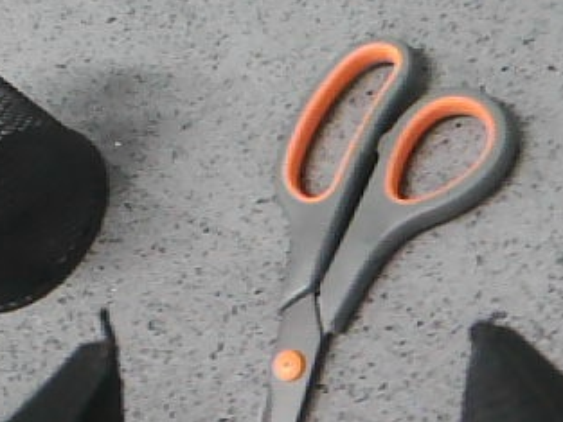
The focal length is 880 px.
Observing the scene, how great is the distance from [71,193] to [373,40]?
5.03 inches

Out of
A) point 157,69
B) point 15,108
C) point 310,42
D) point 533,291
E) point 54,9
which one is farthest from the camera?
point 54,9

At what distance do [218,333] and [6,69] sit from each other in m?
0.178

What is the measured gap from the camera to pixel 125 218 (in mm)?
341

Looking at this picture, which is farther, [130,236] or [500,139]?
[130,236]

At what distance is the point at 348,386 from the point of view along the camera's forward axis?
0.918ft

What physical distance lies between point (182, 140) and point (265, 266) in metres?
0.069

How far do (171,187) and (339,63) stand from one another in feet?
0.263

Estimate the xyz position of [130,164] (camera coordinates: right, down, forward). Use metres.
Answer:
(-0.060, -0.019, 0.351)

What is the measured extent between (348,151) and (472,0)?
0.253ft

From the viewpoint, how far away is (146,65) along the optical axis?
1.213ft

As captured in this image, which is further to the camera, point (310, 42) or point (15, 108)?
point (310, 42)

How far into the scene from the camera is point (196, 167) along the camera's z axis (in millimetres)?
337

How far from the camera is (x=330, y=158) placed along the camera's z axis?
12.39 inches

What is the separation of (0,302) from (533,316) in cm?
19.6

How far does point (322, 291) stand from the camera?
287 millimetres

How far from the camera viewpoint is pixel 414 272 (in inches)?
11.27

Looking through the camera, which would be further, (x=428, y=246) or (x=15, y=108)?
(x=15, y=108)

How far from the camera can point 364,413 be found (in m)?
0.274

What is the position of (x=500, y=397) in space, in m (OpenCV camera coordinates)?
(0.024, 0.020, 0.098)

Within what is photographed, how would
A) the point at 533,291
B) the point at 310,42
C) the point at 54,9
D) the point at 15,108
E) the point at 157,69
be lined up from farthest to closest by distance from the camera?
1. the point at 54,9
2. the point at 157,69
3. the point at 310,42
4. the point at 15,108
5. the point at 533,291

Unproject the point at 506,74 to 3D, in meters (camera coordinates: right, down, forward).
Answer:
(0.078, -0.047, 0.302)

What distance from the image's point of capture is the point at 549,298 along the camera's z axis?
0.872ft
